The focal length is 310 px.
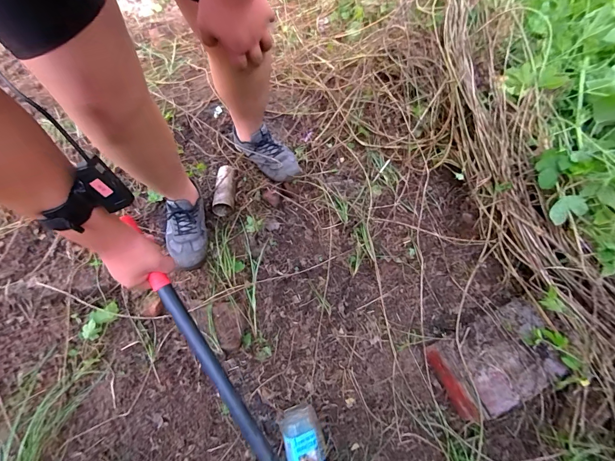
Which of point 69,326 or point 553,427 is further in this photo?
point 69,326

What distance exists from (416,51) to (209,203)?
2.365 feet

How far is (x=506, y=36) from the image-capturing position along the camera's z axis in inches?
28.72

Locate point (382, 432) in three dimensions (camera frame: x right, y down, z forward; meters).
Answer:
(0.161, 0.432, 0.671)

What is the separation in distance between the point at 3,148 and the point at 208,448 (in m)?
0.646

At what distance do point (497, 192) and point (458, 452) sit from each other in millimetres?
557

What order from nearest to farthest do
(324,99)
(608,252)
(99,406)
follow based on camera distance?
(608,252) < (99,406) < (324,99)

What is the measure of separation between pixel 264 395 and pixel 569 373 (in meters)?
0.619

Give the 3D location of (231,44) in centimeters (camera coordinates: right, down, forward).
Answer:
(-11.5, -28.3, 46.6)

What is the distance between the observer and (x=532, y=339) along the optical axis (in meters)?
0.639

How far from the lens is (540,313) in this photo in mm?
653

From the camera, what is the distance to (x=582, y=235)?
635 mm

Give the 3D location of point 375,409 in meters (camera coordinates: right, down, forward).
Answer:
(0.149, 0.395, 0.688)

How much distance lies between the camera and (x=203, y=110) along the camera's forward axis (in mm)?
1012

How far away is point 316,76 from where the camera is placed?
0.972 meters

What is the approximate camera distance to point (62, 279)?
2.472 feet

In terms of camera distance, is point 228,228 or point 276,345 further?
point 228,228

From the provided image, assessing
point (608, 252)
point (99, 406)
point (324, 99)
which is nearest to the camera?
point (608, 252)

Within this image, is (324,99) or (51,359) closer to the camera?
(51,359)

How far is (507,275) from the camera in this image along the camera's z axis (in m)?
0.769

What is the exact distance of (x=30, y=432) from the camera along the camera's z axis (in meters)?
0.623

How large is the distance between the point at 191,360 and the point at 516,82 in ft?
3.094

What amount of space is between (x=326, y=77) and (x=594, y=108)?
0.701 metres
